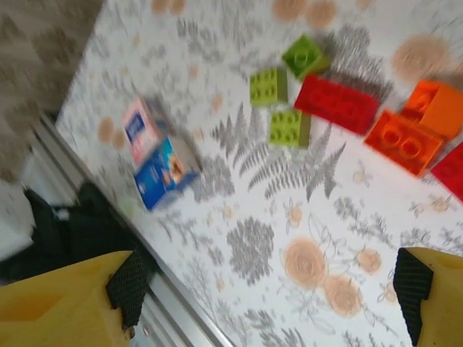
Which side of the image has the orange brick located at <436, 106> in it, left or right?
right

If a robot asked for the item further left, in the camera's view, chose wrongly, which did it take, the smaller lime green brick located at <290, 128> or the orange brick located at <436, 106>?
the orange brick

